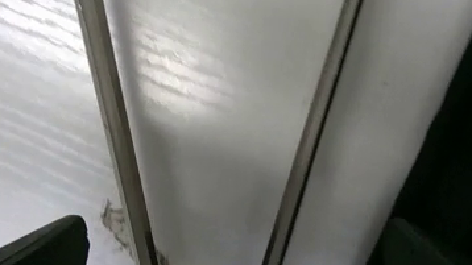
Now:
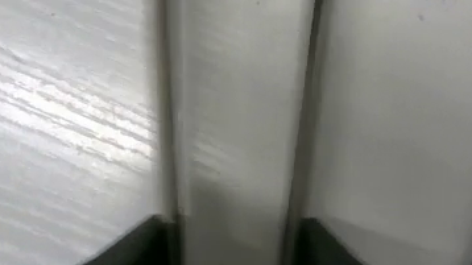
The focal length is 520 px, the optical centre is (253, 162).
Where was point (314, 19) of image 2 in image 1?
out of view
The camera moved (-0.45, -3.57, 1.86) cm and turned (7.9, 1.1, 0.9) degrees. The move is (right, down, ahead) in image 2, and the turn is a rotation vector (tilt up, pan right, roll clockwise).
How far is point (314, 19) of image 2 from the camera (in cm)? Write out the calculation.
In image 1: out of view, so can't triangulate
Depth by eye: about 15.0 cm
